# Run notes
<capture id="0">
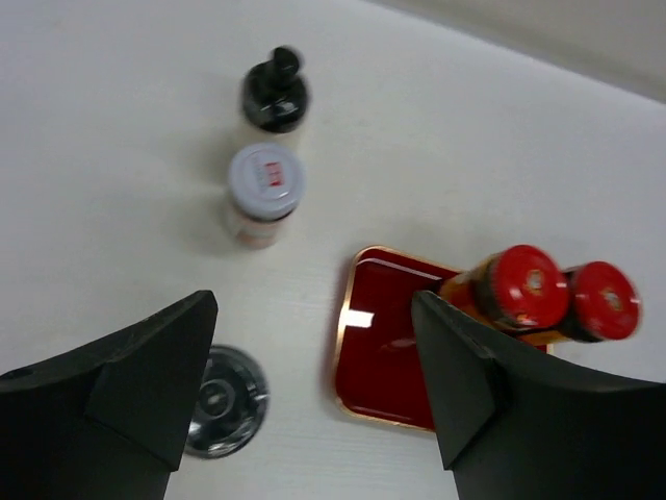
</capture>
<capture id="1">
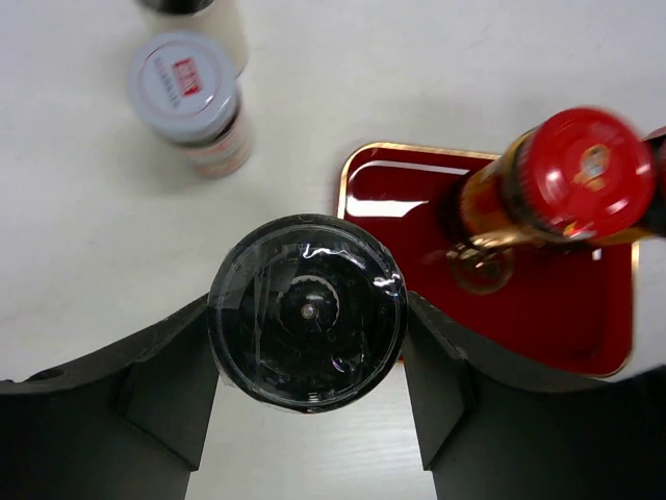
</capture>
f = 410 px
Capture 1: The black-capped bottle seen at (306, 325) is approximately 6 cm in width.
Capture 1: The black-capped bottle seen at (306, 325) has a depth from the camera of 12 cm.
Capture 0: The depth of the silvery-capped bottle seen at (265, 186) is 32 cm.
